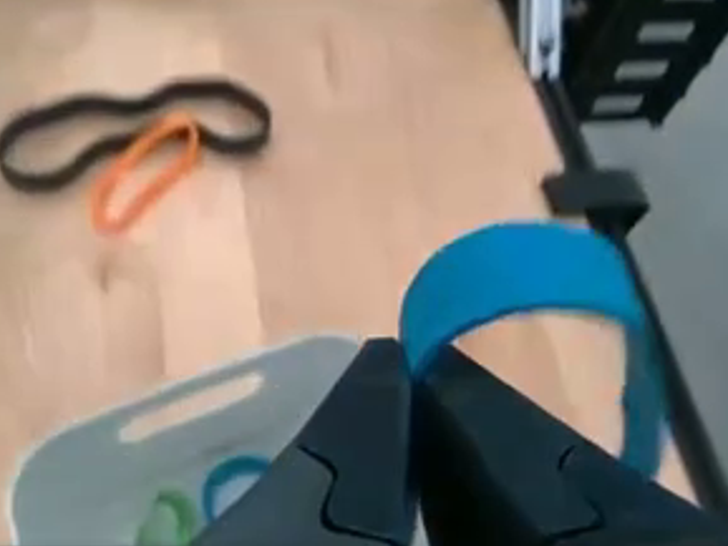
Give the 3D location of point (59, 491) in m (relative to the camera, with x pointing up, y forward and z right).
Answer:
(-0.078, 0.292, -0.110)

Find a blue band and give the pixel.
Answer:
(535, 328)

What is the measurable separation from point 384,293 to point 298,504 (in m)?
0.342

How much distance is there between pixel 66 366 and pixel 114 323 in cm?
2.9

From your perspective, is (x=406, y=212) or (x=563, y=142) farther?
(x=563, y=142)

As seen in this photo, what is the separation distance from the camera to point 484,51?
50.2cm

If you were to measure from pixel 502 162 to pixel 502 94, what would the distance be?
51 millimetres

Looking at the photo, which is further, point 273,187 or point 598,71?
point 598,71

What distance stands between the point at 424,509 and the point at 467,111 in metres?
0.402

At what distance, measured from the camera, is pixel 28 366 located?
359mm

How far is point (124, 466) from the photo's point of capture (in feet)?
1.032

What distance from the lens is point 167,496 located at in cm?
33.7

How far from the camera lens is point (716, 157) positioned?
5.287ft

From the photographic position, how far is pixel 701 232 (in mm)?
1513

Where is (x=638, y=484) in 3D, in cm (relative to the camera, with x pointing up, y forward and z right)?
(-1.7, 6.8, 2.2)

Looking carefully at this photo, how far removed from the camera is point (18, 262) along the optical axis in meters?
0.382

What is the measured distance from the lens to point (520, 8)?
1.631 ft

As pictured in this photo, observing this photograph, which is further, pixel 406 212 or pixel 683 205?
pixel 683 205
